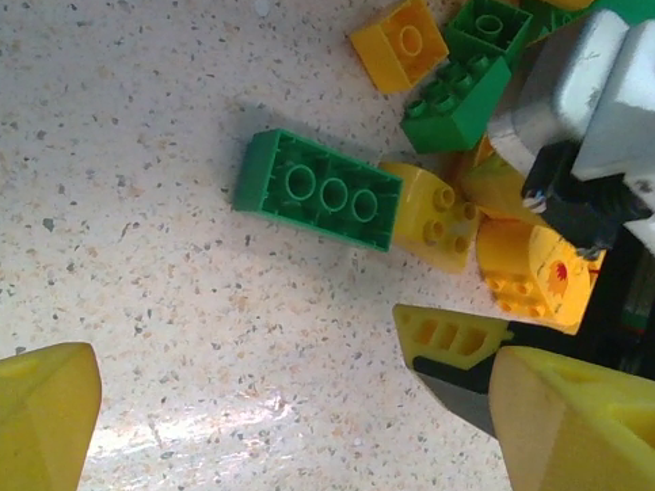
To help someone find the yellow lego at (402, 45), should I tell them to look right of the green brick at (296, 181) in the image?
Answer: yes
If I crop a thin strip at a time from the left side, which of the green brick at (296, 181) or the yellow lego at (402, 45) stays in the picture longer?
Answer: the yellow lego
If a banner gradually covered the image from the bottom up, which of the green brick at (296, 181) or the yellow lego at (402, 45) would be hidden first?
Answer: the green brick
